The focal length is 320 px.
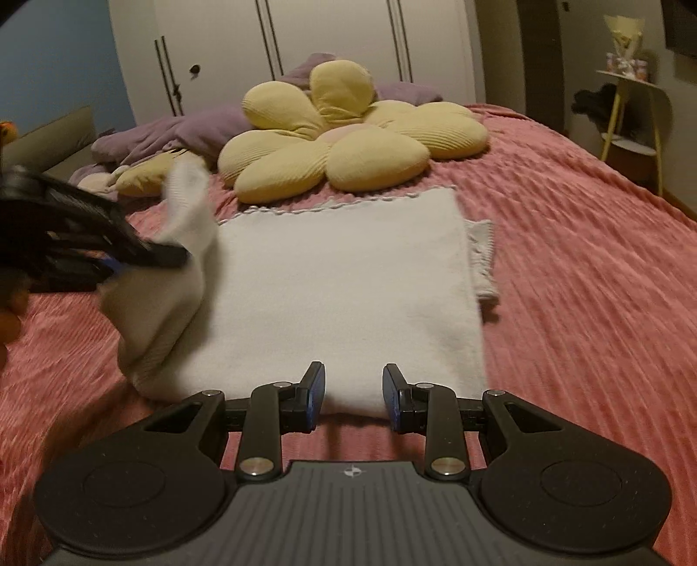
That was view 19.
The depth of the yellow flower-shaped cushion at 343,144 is 47.2 cm.
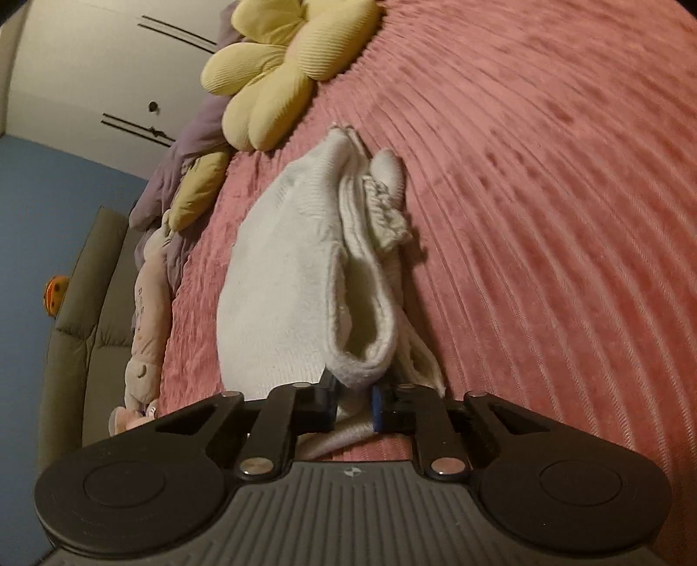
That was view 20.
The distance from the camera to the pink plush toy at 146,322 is 84.4 cm.
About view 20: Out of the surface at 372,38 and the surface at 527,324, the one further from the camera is the surface at 372,38.
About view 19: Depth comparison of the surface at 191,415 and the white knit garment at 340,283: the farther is the white knit garment at 340,283.
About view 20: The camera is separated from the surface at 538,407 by 11.2 cm.
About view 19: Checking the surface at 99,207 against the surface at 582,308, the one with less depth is the surface at 99,207.
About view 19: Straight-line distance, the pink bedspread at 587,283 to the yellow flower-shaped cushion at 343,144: 40.0 cm.
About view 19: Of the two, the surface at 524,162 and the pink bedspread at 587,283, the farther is the surface at 524,162.
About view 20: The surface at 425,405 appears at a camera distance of 8.5 cm.
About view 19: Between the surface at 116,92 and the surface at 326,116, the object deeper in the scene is the surface at 116,92.
